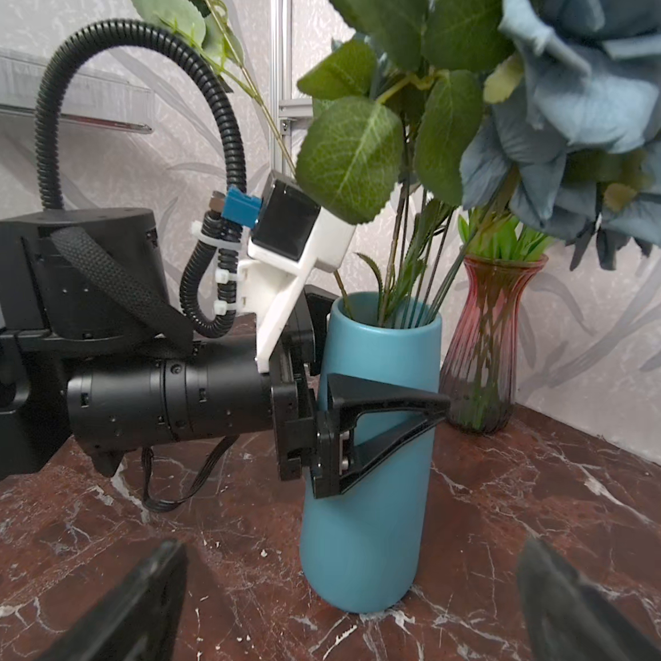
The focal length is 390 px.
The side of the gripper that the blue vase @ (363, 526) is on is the right.
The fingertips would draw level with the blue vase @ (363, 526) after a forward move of 11.9 centimeters.
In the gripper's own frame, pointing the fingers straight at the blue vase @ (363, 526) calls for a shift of 1.3 centimeters right and 14.0 centimeters down.
